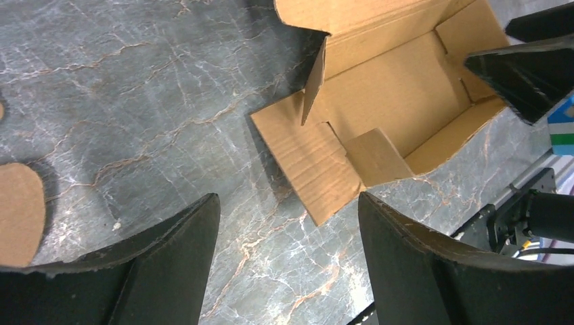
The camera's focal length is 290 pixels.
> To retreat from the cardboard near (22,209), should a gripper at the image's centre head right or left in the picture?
Right.
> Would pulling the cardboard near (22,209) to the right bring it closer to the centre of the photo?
Yes.
